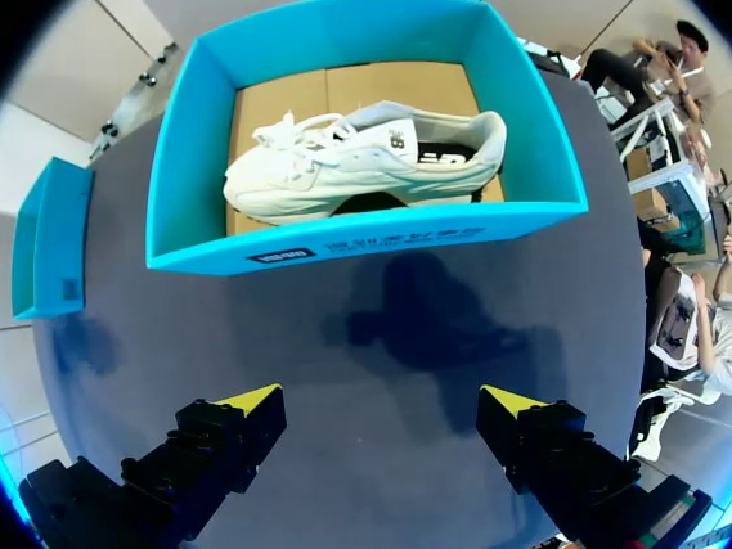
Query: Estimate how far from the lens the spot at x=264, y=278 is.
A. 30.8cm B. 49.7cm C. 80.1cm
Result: A.
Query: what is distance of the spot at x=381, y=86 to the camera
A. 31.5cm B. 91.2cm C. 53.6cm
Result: A.
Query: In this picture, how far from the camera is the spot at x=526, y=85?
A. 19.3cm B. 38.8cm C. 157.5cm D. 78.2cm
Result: A.
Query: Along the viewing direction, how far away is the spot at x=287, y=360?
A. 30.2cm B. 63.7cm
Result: A.
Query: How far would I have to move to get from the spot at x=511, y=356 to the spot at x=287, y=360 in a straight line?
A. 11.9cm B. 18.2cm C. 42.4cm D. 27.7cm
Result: D.
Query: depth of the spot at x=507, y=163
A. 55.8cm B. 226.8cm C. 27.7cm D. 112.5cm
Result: C.
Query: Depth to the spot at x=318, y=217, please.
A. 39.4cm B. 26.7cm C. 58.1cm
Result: B.
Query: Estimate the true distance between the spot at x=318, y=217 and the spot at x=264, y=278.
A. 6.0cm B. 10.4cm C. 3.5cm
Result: B.
